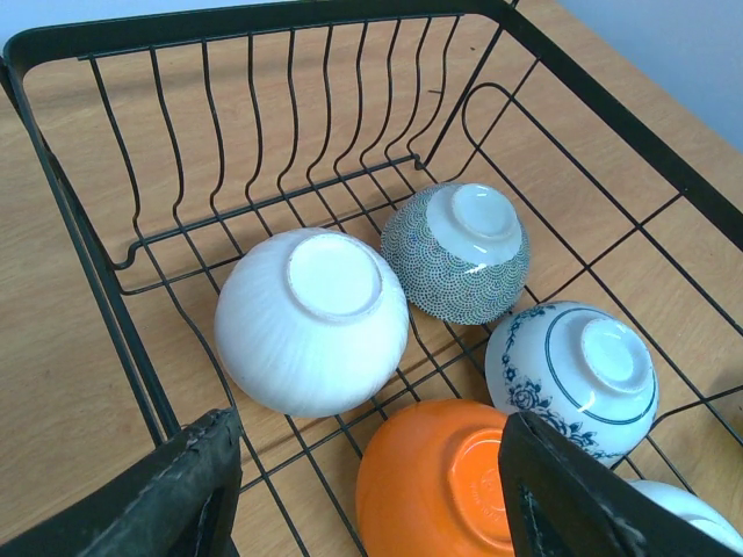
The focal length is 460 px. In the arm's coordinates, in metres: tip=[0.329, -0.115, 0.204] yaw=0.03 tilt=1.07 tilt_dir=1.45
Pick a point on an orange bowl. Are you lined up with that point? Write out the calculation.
Orange bowl: pixel (430, 492)
Going straight down, the gripper lands at: (282, 526)
Gap right in the picture ≈ 0.061 m
Gap up in the picture ≈ 0.010 m
Picture right, in the arm's axes = (cos(yaw), sin(yaw)) = (cos(0.03), sin(0.03)) = (1.000, 0.030)
Picture up, in the arm's axes = (-sin(yaw), cos(yaw)) = (-0.030, 1.000)
Move = gap right × picture right + gap up × picture up = 0.061 × (1.000, 0.030) + 0.010 × (-0.030, 1.000) = (0.061, 0.012) m
Goal = tip + move = (0.329, -0.115) + (0.061, 0.012) = (0.390, -0.103) m
Length of the move = √(0.061² + 0.012²) = 0.062 m
Lined up (within 0.02 m)? 0.062 ≥ 0.02, so no
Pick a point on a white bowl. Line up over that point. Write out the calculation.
White bowl: pixel (310, 319)
Going straight down, the gripper lands at: (282, 526)
Gap right in the picture ≈ -0.004 m
Gap up in the picture ≈ 0.086 m
Picture right, in the arm's axes = (cos(yaw), sin(yaw)) = (cos(0.03), sin(0.03)) = (1.000, 0.030)
Picture up, in the arm's axes = (-sin(yaw), cos(yaw)) = (-0.030, 1.000)
Move = gap right × picture right + gap up × picture up = -0.004 × (1.000, 0.030) + 0.086 × (-0.030, 1.000) = (-0.007, 0.086) m
Goal = tip + move = (0.329, -0.115) + (-0.007, 0.086) = (0.322, -0.029) m
Length of the move = √((-0.007)² + 0.086²) = 0.086 m
Lined up to begin with (within 0.02 m)? 0.086 ≥ 0.02, so no
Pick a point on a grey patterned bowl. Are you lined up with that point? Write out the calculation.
Grey patterned bowl: pixel (455, 246)
Going straight down, the gripper lands at: (282, 526)
Gap right in the picture ≈ 0.087 m
Gap up in the picture ≈ 0.159 m
Picture right, in the arm's axes = (cos(yaw), sin(yaw)) = (cos(0.03), sin(0.03)) = (1.000, 0.030)
Picture up, in the arm's axes = (-sin(yaw), cos(yaw)) = (-0.030, 1.000)
Move = gap right × picture right + gap up × picture up = 0.087 × (1.000, 0.030) + 0.159 × (-0.030, 1.000) = (0.082, 0.162) m
Goal = tip + move = (0.329, -0.115) + (0.082, 0.162) = (0.411, 0.047) m
Length of the move = √(0.082² + 0.162²) = 0.182 m
Lined up (within 0.02 m)? 0.182 ≥ 0.02, so no
